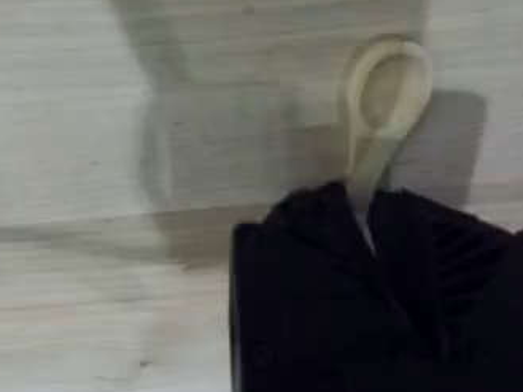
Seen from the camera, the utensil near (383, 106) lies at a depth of 0.183 meters.
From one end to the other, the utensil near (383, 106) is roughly 0.051 meters.
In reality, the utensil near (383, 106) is 0.024 meters wide.
